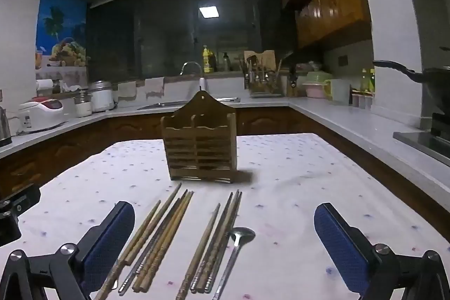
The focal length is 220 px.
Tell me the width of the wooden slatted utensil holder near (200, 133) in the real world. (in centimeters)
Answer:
15.2 cm
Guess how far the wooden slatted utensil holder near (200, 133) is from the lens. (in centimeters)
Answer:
42.2 cm
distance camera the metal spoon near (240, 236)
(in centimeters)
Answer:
27.0 cm
